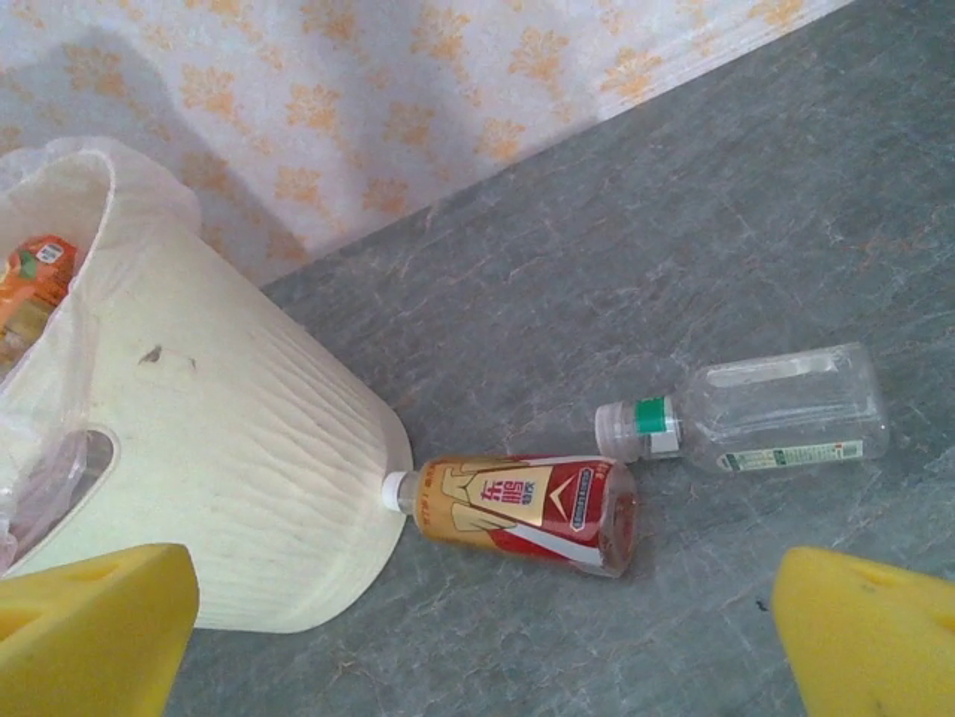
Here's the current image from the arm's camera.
If this photo were flipped left-to-right, would the white cap located at <393, 481> appear to the right or left of the bottle located at <794, 410>? right
Which way does the bottle located at <794, 410> slide in the picture if it's pulled away from the white cap located at <393, 481>, right or left? right
